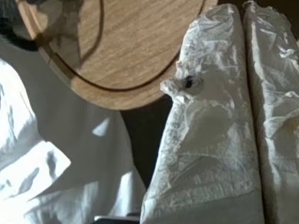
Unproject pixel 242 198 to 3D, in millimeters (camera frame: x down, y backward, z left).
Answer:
(13, -79, -14)

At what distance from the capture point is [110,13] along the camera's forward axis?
1.554ft

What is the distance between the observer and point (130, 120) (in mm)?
1041

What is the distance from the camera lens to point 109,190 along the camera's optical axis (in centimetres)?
98.2

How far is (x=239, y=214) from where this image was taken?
0.254 feet

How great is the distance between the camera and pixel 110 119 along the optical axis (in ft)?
3.294

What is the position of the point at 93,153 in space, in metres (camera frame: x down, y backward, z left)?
(0.077, -0.966, 0.109)

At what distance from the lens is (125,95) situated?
48.5 cm

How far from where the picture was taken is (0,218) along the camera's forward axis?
902 millimetres

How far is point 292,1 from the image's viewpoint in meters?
0.412

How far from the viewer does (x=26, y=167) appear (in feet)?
2.878
